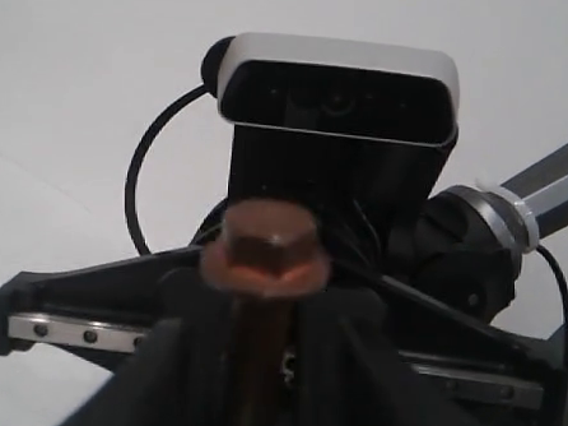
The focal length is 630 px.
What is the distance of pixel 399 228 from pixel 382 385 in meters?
0.13

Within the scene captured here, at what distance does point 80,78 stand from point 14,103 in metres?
0.09

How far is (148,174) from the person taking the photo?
73.1cm

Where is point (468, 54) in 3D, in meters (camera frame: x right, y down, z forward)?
(0.195, -0.169, 0.677)

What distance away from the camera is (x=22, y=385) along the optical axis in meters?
0.41

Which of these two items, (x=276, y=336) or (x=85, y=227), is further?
(x=85, y=227)

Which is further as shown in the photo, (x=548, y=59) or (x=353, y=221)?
(x=548, y=59)

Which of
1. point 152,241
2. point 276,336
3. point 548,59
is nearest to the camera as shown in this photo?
point 276,336

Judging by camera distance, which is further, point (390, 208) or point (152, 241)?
point (152, 241)

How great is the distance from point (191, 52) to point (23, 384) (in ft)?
1.35

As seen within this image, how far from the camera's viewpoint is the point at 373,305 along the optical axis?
0.520 feet

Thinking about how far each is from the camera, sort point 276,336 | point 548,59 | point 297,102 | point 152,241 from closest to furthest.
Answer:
point 276,336 → point 297,102 → point 548,59 → point 152,241

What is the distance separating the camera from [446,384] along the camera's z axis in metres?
0.15

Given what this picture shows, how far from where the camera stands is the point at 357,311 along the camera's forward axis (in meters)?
0.16

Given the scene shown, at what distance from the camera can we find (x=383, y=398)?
8.5 cm

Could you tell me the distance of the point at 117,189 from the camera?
29.00 inches

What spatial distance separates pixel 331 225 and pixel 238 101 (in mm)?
46

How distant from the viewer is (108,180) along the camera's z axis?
2.410ft

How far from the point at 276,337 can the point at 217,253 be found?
0.02 m

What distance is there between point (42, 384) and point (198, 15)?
1.411ft

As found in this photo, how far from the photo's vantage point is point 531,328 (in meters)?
0.71

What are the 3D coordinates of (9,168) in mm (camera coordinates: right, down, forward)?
(-321, -51, 725)

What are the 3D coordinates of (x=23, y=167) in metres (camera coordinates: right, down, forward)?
(-0.312, -0.054, 0.742)
